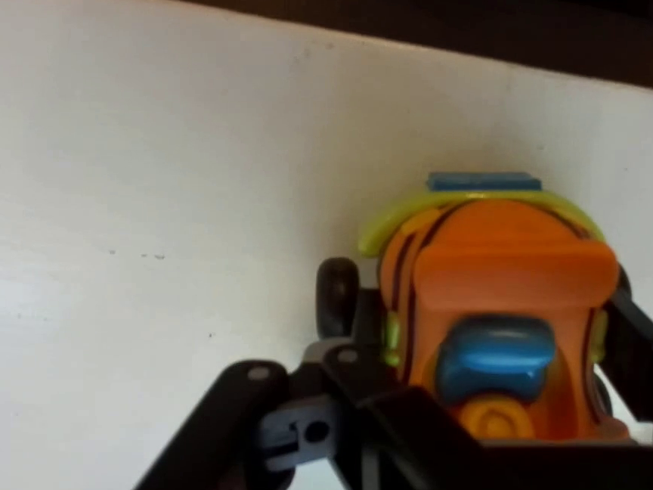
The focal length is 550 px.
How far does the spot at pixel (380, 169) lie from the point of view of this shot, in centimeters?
18.2 centimeters
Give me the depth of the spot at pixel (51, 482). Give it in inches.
8.7 inches
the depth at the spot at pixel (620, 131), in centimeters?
17.7 centimeters
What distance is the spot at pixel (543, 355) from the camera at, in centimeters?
12.8 centimeters
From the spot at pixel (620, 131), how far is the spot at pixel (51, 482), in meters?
0.242 meters
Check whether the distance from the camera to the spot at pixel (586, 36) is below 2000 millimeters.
Yes
